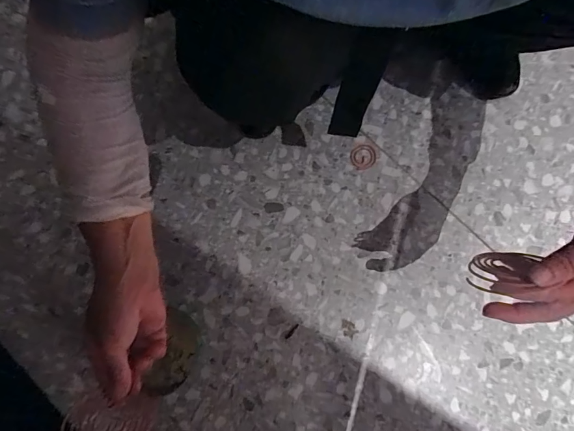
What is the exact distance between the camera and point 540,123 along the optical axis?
0.533 meters

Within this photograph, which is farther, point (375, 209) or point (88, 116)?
point (375, 209)

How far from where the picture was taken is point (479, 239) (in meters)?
0.506

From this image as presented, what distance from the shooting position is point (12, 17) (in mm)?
574

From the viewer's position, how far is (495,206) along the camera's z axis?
514 millimetres

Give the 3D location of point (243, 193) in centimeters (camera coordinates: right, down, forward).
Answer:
(-5.9, -3.1, 52.6)

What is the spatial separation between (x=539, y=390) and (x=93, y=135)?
0.565 m

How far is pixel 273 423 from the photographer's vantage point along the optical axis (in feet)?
1.549

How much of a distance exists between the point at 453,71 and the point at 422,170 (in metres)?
0.150

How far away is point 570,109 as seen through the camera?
21.06 inches

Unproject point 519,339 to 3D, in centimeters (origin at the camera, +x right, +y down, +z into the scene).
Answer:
(29.1, 15.6, 48.1)

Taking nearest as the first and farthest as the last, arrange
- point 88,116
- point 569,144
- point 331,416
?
1. point 88,116
2. point 331,416
3. point 569,144

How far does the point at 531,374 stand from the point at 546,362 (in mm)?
24

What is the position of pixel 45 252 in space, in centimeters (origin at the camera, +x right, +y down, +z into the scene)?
(-31.9, 4.9, 50.6)

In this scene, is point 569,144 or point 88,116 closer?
point 88,116

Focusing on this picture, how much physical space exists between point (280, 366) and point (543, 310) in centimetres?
30.5

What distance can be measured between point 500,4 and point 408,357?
1.285ft

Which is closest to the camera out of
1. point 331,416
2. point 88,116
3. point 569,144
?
point 88,116

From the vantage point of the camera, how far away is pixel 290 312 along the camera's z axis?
0.496 meters

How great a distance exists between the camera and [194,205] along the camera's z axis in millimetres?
523

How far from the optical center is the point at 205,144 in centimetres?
54.0

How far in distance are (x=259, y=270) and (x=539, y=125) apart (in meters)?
0.435

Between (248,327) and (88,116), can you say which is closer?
(88,116)
